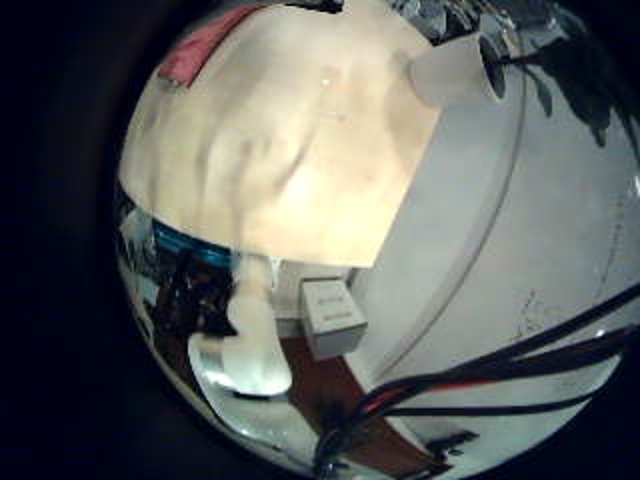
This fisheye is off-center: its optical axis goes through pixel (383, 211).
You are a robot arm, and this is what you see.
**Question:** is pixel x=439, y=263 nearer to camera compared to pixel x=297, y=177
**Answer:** Nope.

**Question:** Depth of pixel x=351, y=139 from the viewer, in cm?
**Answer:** 31.0

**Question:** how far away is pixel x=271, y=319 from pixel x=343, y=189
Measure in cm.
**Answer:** 30.6

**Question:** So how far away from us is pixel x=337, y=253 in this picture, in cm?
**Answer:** 39.1

